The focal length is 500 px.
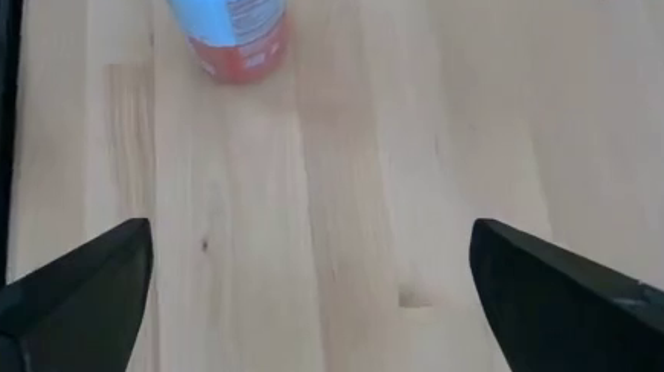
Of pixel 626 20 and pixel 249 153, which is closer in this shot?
pixel 249 153

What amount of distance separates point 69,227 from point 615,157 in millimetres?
339

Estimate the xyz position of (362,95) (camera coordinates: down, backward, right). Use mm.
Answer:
(-58, -323, 19)

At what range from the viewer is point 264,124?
1.036 feet

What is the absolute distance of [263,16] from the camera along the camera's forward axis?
25.0cm

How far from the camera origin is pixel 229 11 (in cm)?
22.9

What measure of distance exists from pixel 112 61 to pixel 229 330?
0.631 feet

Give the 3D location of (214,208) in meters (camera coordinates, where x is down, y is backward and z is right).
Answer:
(0.014, -0.303, -0.073)

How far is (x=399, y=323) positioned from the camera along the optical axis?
297 mm

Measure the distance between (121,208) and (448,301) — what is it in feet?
0.670

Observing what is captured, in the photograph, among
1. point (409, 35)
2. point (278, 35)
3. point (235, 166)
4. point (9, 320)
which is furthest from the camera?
point (409, 35)

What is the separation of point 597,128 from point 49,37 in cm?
36.5

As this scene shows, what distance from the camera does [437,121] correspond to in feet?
1.058

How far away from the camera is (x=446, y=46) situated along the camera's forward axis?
333 mm

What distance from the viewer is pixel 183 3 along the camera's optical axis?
22.5 cm

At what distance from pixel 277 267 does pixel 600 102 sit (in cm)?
22.6

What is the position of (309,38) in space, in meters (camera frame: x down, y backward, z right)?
(-0.098, -0.329, -0.016)

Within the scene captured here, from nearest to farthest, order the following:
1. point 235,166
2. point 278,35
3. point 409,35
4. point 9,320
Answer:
point 9,320
point 278,35
point 235,166
point 409,35

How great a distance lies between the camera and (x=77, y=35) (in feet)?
1.053

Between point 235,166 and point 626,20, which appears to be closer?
point 235,166

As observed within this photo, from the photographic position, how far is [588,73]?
0.335m

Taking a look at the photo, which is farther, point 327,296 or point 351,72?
point 351,72

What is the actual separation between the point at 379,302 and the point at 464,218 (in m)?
0.072
